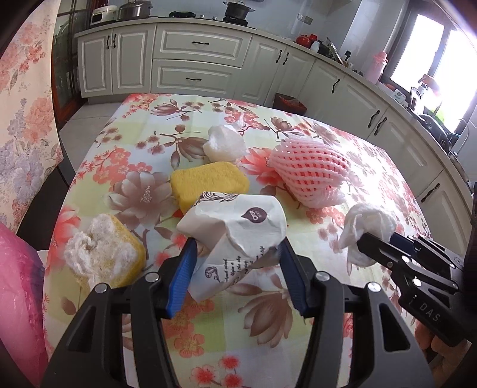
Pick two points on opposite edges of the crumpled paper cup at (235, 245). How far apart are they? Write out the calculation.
True size ~ 5.7 cm
Endpoints: (226, 193), (241, 279)
Apparent size = sqrt((241 - 226)**2 + (279 - 193)**2) = 87 px
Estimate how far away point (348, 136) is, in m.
0.43
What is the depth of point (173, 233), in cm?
16.0
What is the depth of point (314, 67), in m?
1.19
